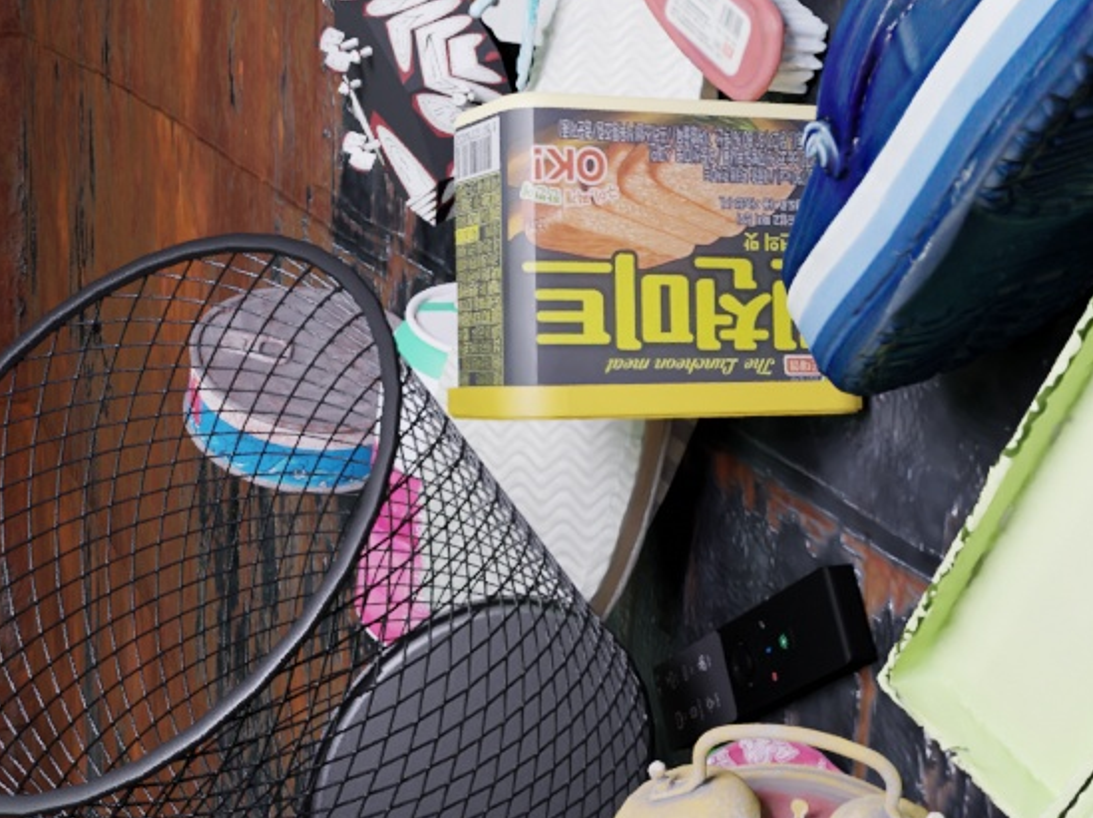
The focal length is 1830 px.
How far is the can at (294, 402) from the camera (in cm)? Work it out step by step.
Opposite edges: (282, 285), (282, 491)
True span: about 11.2 cm
Span in pixels = 491 - 285 = 206 px
Depth = focal length * true span / span in pixels = 1830 * 11.2 / 206 = 99.5 cm
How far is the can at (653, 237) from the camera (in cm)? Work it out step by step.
Opposite edges: (447, 402), (862, 402)
True span: about 13.7 cm
Span in pixels = 862 - 447 = 415 px
Depth = focal length * true span / span in pixels = 1830 * 13.7 / 415 = 60.4 cm
